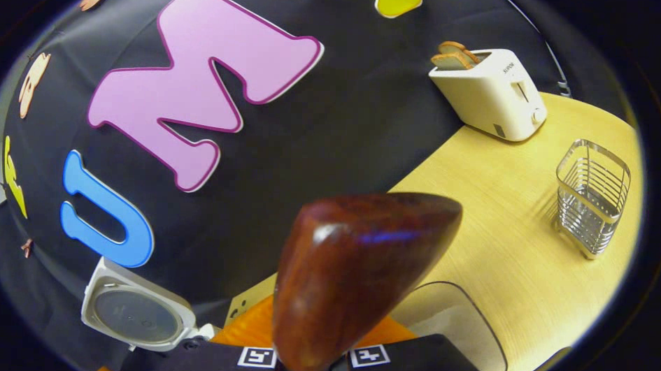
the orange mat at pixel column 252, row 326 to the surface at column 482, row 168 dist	436 millimetres
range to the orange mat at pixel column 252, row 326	80 millimetres
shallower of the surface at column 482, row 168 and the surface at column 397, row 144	the surface at column 482, row 168
